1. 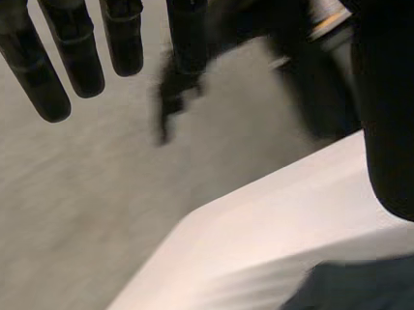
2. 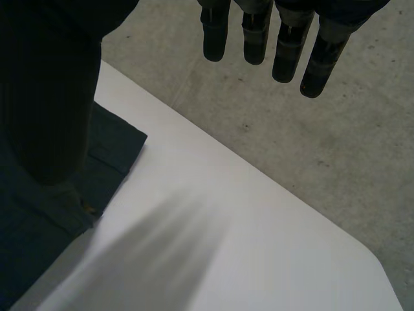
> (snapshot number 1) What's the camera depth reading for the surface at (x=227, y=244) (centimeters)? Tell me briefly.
Roughly 63.0 cm from the viewpoint.
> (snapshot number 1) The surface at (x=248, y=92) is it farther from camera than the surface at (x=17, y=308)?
Yes.
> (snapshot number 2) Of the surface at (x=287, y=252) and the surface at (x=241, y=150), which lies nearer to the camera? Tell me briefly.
The surface at (x=287, y=252) sits closer.
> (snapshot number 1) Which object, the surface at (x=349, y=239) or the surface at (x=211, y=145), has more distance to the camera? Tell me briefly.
The surface at (x=211, y=145) is farther.
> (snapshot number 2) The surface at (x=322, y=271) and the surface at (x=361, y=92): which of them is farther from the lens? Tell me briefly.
The surface at (x=361, y=92).
